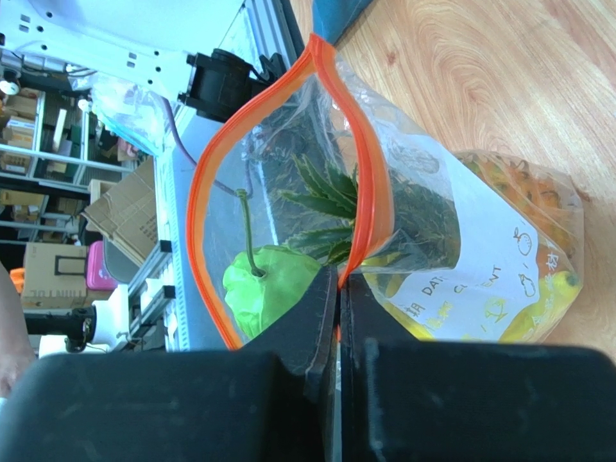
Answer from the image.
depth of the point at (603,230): 0.271 m
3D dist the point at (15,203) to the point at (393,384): 5.403 m
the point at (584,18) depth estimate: 0.295 m
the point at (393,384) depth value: 0.032 m
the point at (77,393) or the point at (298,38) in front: the point at (77,393)
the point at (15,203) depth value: 4.494 m
